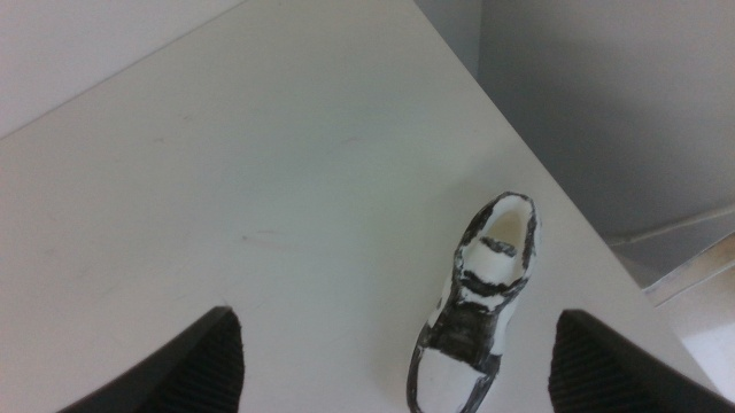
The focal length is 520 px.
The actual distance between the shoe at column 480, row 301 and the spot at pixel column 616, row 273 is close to 117 mm.
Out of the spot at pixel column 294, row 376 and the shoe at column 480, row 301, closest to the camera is the shoe at column 480, row 301.
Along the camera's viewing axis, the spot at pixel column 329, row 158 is 447 mm out.
